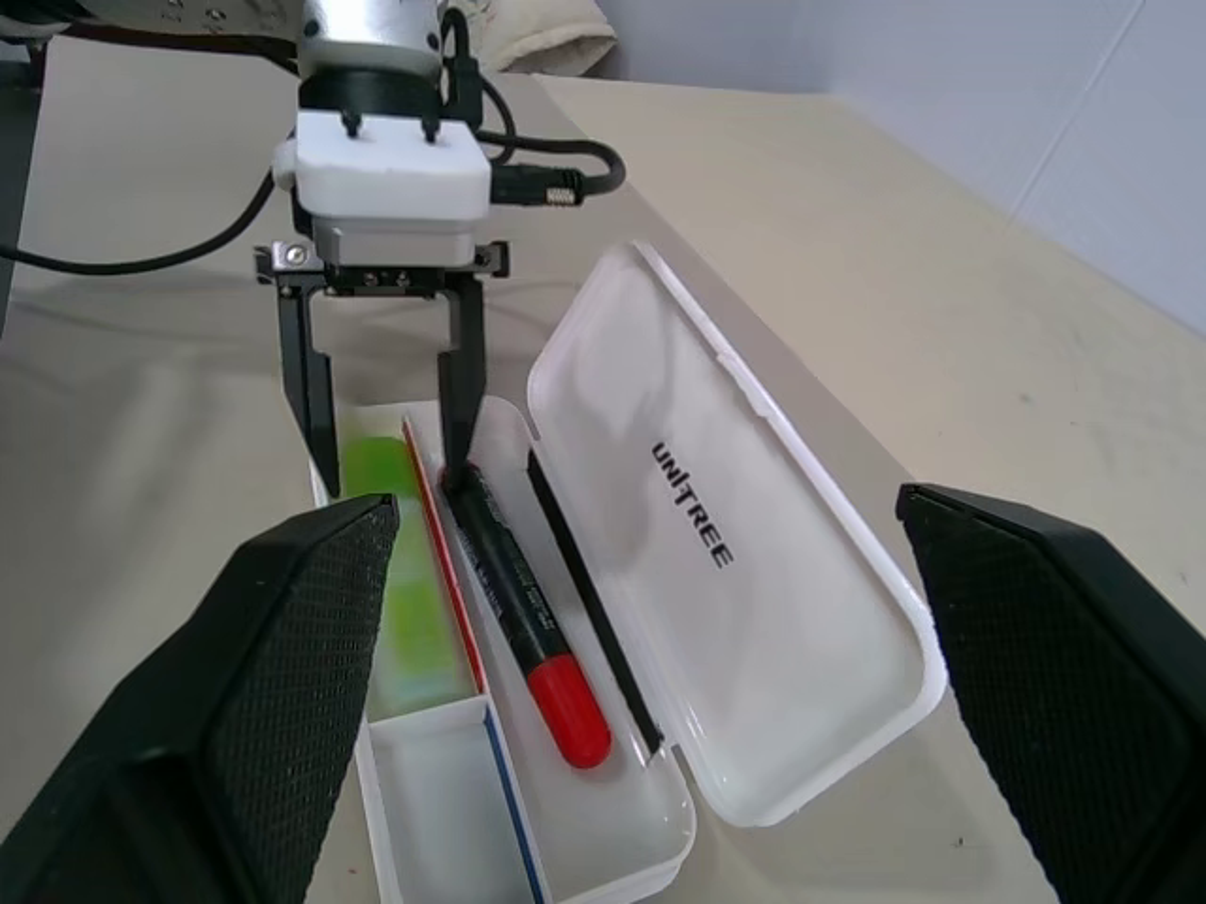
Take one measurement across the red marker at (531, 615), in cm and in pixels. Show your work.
True size ≈ 1.7 cm
Opposite edges: (503, 629), (548, 607)
Size in pixels = √((548 − 503)² + (629 − 607)²) = 50 px
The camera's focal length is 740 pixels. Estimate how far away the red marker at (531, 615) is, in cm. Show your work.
Distance from the camera = focal length × true size / size in pixels = 740 × 1.7 / 50 = 25.2 cm
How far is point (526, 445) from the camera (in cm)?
33.2
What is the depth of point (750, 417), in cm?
22.4
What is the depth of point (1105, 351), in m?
0.51
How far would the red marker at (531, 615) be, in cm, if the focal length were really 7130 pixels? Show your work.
Distance from the camera = focal length × true size / size in pixels = 7130 × 1.7 / 50 = 242.4 cm
